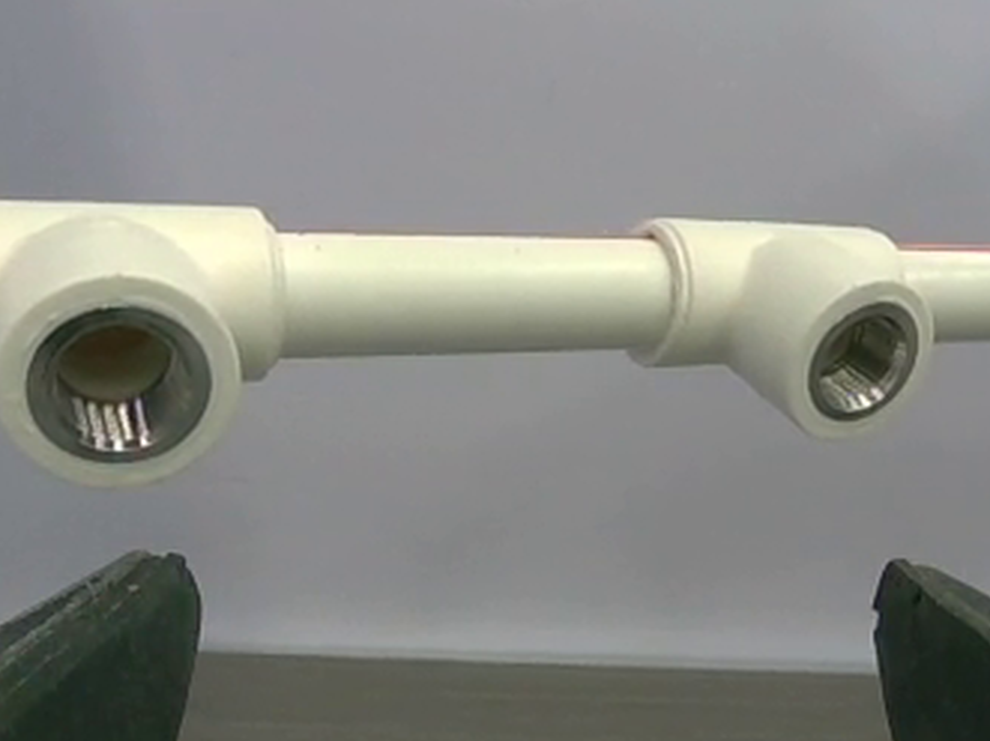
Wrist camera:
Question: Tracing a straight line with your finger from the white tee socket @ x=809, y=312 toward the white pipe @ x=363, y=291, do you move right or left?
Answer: left

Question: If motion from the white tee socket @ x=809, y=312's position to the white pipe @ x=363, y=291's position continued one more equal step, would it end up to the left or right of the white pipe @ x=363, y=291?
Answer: left

